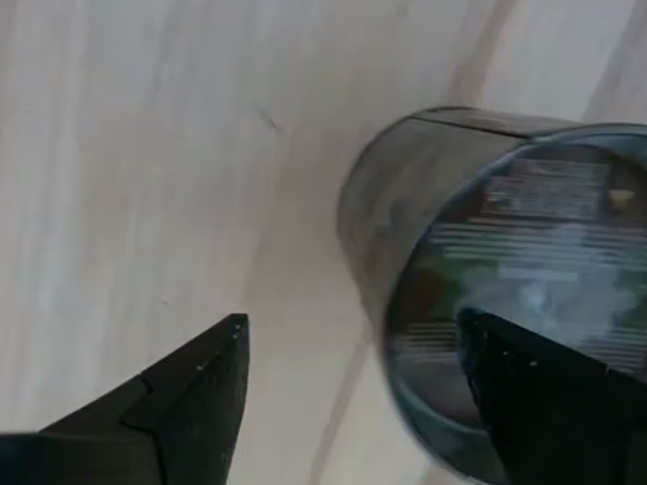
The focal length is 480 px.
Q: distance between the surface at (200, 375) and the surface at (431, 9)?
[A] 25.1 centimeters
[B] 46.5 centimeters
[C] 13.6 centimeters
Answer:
C
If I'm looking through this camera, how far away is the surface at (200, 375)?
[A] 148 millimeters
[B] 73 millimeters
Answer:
B
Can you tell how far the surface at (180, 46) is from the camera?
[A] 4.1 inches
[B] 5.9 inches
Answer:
B
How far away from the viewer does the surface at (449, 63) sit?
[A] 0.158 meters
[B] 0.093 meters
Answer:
A
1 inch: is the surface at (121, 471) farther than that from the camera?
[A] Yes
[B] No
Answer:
A
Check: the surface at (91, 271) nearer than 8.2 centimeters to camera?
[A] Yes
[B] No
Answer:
B
